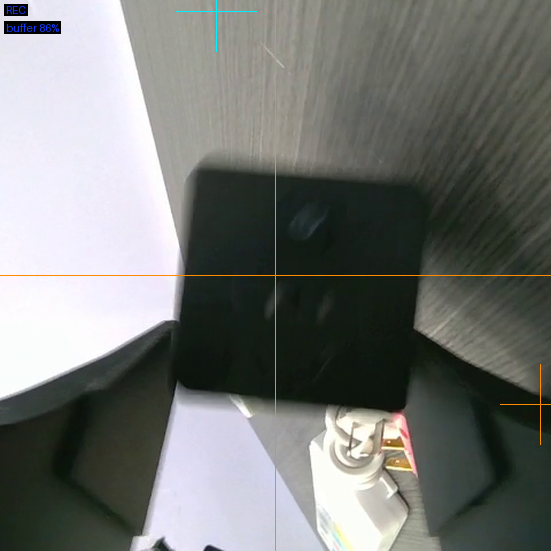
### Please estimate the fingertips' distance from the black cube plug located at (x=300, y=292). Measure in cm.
approx. 3.9 centimetres

